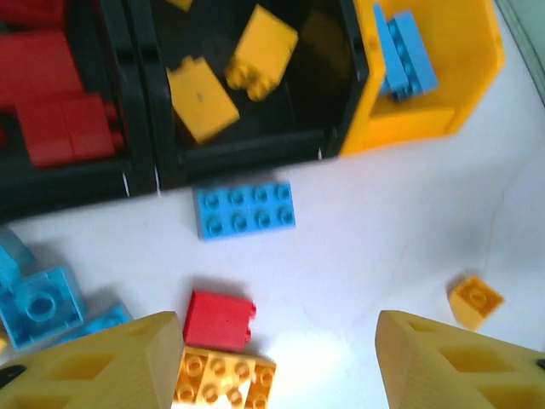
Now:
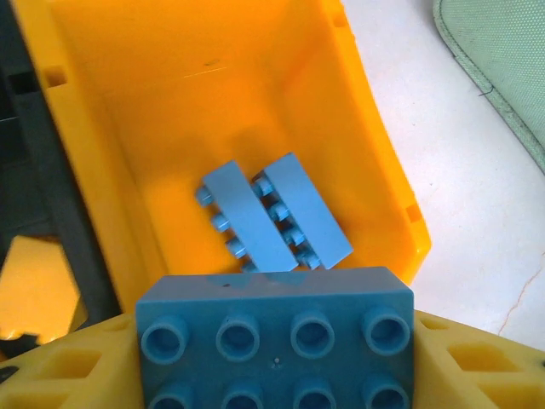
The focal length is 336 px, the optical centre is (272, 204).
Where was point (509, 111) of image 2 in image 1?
[526, 39]
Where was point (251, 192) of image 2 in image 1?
[386, 28]
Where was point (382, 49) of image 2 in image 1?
out of view
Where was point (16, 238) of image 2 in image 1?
[254, 7]
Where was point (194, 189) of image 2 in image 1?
hidden
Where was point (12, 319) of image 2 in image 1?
[249, 58]
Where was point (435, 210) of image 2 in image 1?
hidden
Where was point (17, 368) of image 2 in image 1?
on the gripper
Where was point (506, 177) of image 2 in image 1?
[517, 88]
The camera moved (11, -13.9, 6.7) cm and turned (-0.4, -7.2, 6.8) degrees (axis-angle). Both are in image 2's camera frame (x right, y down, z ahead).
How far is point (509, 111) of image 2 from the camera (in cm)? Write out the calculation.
Match in image 1: (526, 39)
Lens distortion: small
With the camera's turn undone = (526, 39) rotated by (0.4, 7.2, -6.8) degrees = (576, -17)
Parallax in y = -17 − 111 = -128 px
Pixels from centre = -17 − 204 = -221 px
Depth = (focal length × move down − pixels from centre × move ahead) ÷ parallax = (336 × (-13.9) − (-221) × 6.7) ÷ (-128) = (-4670.4 − (-1480.7)) ÷ (-128) = -3189.7 ÷ (-128) = 24.9 cm
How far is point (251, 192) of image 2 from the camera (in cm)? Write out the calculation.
Match in image 1: (386, 28)
Lens distortion: small
With the camera's turn undone = (386, 28) rotated by (0.4, 7.2, -6.8) degrees = (412, 1)
Parallax in y = 1 − 192 = -191 px
Pixels from centre = 1 − 204 = -203 px
Depth = (focal length × move down − pixels from centre × move ahead) ÷ parallax = (336 × (-13.9) − (-203) × 6.7) ÷ (-191) = (-4670.4 − (-1360.1)) ÷ (-191) = -3310.3 ÷ (-191) = 17.3 cm
